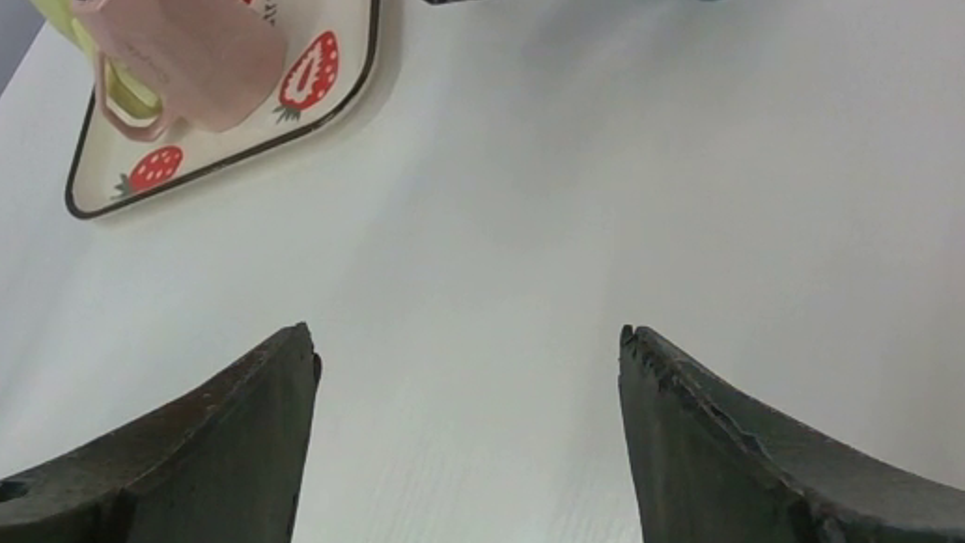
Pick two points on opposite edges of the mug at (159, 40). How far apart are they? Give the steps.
Real span ≈ 10.9 cm
Opposite edges: (90, 50), (271, 24)
Apparent span = √((271 - 90)² + (50 - 24)²) = 183 px
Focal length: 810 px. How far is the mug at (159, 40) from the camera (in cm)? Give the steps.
Depth = focal length × real span / apparent span = 810 × 10.9 / 183 = 48.2 cm
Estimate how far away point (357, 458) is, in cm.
36.9
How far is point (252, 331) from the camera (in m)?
0.437
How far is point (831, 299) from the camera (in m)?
0.296
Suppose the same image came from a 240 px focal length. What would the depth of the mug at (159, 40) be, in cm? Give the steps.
Depth = focal length × real span / apparent span = 240 × 10.9 / 183 = 14.3 cm
